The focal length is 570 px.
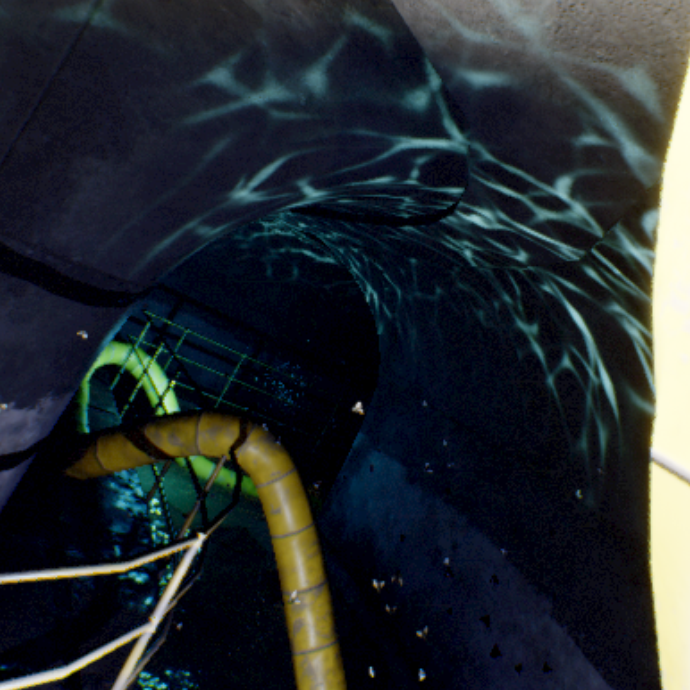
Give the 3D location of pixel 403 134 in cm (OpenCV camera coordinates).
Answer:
(33, -119, 307)

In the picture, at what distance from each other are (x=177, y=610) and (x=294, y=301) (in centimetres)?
749

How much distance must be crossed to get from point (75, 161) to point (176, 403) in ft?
25.4

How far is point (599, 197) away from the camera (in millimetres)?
2578

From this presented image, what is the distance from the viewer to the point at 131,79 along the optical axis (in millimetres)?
2635

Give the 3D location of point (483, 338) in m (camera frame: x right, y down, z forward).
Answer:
(1.70, -0.10, 6.86)

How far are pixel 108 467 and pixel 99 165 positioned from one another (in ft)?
11.4

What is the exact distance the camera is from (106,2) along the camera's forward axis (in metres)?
2.34

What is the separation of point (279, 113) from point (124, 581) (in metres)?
4.02

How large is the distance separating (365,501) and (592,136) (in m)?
7.30

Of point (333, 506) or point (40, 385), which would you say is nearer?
point (40, 385)

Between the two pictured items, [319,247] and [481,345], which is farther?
[319,247]

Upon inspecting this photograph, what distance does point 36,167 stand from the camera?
114 inches

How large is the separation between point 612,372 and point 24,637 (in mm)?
4486

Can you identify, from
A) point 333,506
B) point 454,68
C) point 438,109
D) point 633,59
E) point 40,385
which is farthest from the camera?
point 333,506

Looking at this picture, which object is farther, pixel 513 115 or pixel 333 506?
pixel 333 506

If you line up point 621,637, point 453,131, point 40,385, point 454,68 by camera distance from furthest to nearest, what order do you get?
point 621,637 → point 40,385 → point 453,131 → point 454,68

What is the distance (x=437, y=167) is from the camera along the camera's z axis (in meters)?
3.43

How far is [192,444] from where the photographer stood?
5.35m

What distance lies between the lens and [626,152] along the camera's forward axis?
2080mm

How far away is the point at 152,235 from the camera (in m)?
3.57

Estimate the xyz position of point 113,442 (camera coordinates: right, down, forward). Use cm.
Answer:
(-209, 84, 556)

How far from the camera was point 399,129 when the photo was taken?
119 inches
